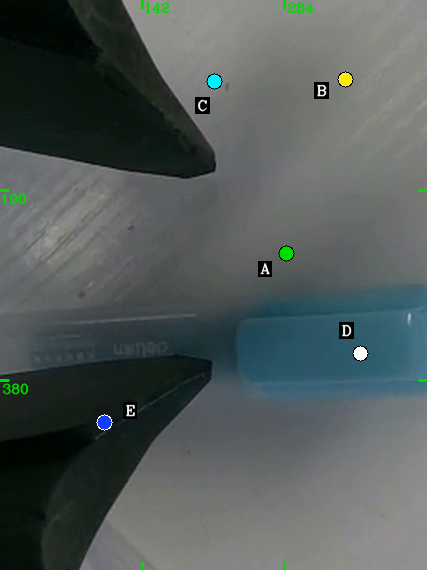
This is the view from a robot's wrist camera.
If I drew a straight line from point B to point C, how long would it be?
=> 0.03m or so.
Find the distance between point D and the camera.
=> 0.14m from the camera.
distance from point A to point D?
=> Close to 0.03m.
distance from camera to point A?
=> It's roughly 0.16m from the lens.
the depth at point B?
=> Roughly 0.15m from the viewpoint.
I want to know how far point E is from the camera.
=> About 0.09m from the camera.
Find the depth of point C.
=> Around 0.16m.
